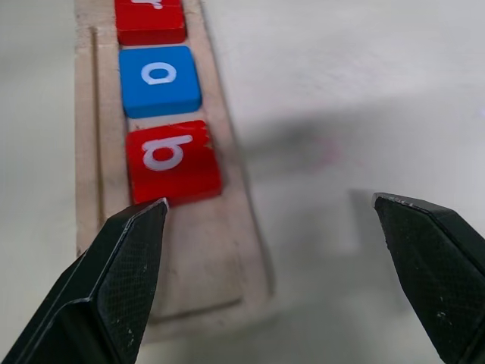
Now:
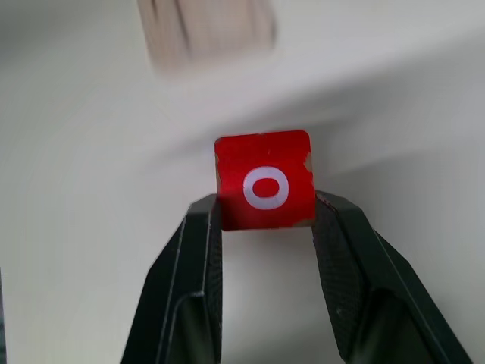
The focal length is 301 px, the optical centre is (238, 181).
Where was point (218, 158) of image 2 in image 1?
moved
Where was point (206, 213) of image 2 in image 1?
on the gripper
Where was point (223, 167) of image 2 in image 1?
moved
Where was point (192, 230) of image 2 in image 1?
on the gripper
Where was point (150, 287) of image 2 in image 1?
on the gripper
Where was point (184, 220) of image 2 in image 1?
on the gripper
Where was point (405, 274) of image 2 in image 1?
on the gripper
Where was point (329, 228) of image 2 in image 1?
on the gripper
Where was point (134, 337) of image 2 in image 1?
on the gripper
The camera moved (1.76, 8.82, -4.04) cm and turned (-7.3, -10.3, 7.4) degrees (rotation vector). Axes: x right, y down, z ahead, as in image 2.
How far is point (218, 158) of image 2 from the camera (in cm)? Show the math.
Same point in image 1: it moved, so can't triangulate
Depth by eye: about 9.9 cm
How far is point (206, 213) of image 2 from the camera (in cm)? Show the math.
Same point in image 1: it moves with the camera, so can't triangulate
Depth by eye: about 7.8 cm
